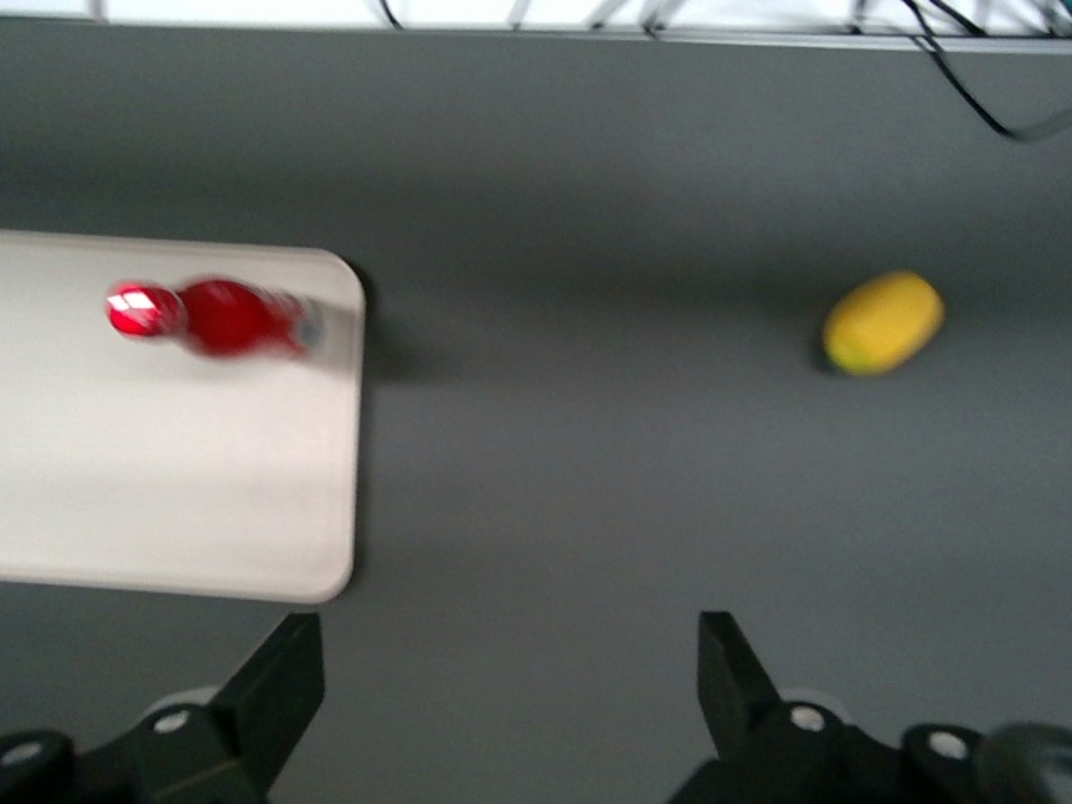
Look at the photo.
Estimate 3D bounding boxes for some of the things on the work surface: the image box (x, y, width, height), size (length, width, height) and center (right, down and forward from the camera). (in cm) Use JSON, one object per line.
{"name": "yellow mango", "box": [822, 271, 123, 104], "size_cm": [8.1, 5.5, 4.7], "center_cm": [24.5, -5.6, 46.5]}

